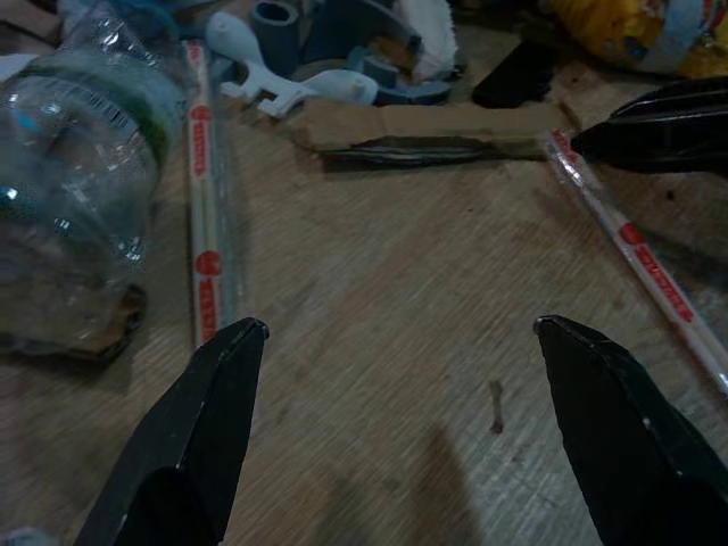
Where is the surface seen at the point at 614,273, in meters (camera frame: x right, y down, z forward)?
(0.101, 0.001, 0.189)

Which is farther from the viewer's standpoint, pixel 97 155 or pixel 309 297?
pixel 309 297

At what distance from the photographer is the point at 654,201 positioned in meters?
0.222

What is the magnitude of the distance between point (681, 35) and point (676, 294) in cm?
17.9

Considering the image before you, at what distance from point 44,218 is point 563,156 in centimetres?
21.6

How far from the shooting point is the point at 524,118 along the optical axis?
0.244 m

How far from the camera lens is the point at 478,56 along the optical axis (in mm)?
284

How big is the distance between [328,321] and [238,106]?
12.9cm

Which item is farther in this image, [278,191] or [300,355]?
[278,191]

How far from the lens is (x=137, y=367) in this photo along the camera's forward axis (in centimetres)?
14.7

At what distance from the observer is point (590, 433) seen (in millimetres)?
84

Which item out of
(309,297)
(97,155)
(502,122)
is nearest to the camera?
(97,155)

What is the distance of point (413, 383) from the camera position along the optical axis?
15.4 centimetres

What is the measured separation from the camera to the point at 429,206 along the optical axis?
0.201 metres

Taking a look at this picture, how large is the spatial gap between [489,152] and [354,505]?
17.1cm

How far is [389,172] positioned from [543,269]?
3.16 inches

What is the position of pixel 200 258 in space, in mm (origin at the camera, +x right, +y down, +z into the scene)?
(-61, -5, 169)

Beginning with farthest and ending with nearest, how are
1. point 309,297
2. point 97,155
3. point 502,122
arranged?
point 502,122 → point 309,297 → point 97,155

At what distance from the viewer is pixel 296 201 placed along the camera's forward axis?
19.7 cm

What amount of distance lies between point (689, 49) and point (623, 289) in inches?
7.34

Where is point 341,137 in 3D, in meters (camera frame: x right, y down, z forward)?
(-0.012, -0.061, 0.209)

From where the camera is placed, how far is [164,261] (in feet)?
0.562

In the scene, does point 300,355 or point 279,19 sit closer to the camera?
point 300,355
